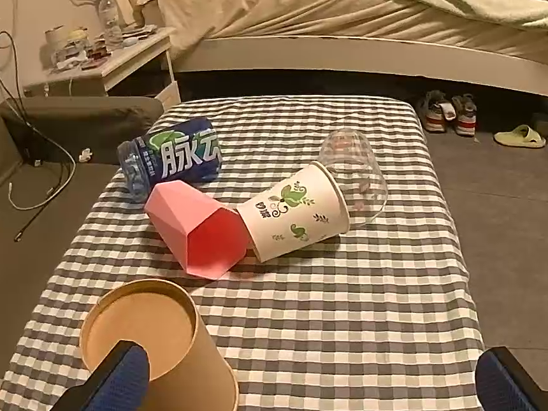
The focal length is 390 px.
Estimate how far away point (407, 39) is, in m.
1.278
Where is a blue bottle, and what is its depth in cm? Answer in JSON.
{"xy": [185, 151], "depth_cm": 39.8}
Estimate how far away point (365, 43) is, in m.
1.309
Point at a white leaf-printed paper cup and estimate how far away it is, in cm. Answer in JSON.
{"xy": [298, 211], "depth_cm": 31.6}
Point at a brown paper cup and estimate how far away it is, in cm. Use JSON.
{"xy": [188, 407], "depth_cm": 19.9}
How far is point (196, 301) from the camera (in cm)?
31.5
